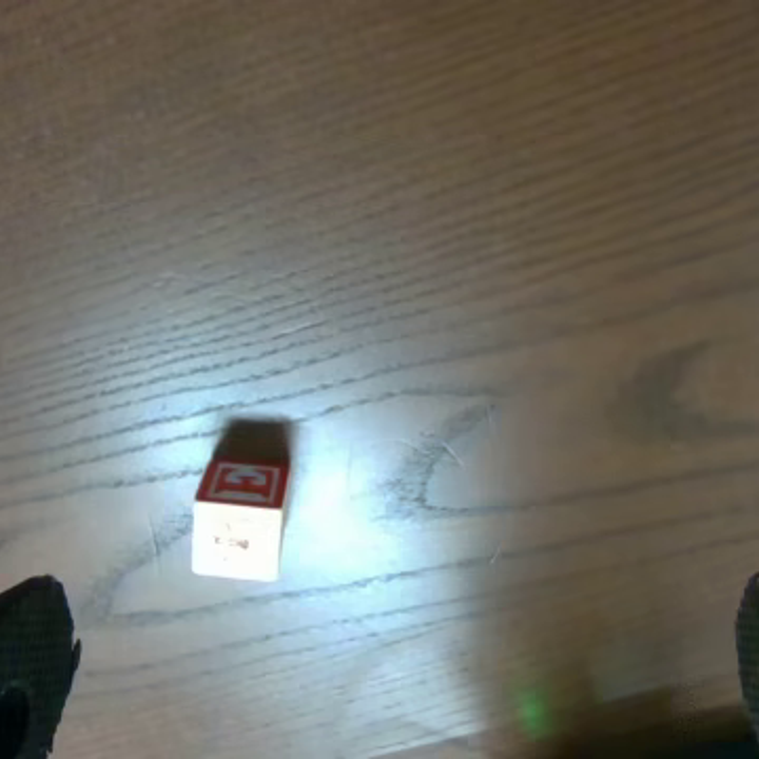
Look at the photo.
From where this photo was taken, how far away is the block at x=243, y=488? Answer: 0.238 meters.
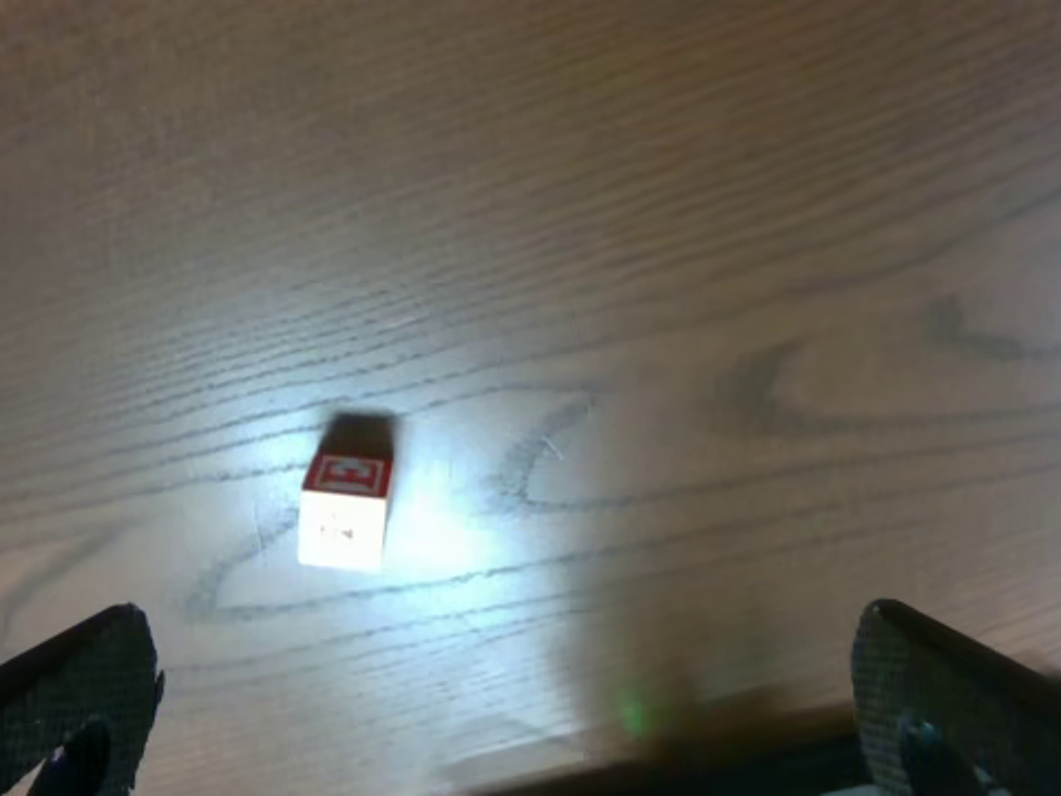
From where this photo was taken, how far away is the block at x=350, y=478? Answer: 0.257 meters.
